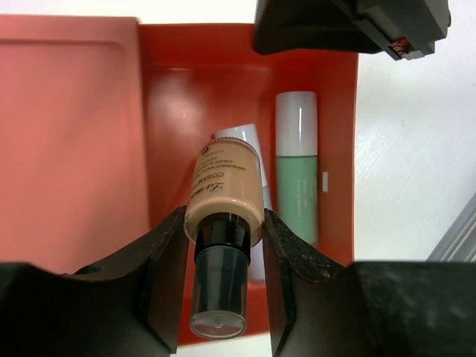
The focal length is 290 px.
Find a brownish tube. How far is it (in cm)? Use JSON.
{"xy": [227, 187], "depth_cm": 13.0}
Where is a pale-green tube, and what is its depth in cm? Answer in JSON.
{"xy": [297, 179], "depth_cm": 20.9}
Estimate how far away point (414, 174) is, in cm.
32.2
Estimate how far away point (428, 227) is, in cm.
33.3
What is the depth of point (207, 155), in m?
0.158
